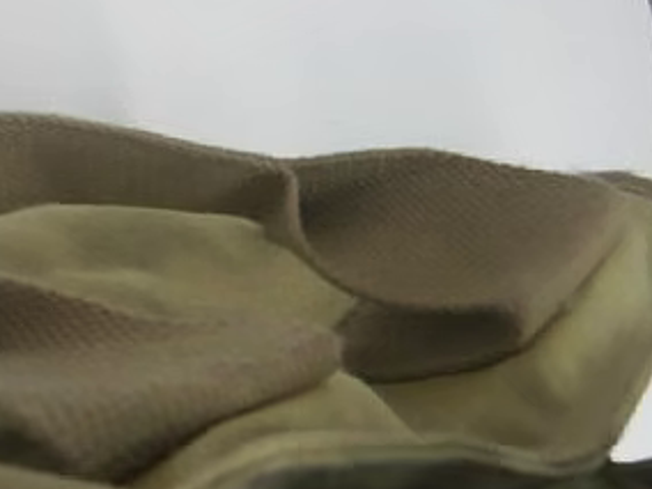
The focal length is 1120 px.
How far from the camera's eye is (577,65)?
0.601 meters

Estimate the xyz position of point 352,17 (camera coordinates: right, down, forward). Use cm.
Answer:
(1.0, -8.7, 43.9)

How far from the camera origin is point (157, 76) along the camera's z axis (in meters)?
0.347

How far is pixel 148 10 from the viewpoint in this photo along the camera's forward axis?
348 millimetres

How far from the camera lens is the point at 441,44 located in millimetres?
491

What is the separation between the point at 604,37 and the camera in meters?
0.628

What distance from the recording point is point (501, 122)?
526 mm

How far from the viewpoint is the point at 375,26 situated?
450 mm

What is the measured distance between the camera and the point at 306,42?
0.412 metres

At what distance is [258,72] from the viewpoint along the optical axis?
1.270ft

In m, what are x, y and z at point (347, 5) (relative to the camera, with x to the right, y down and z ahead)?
(0.008, -0.091, 0.438)
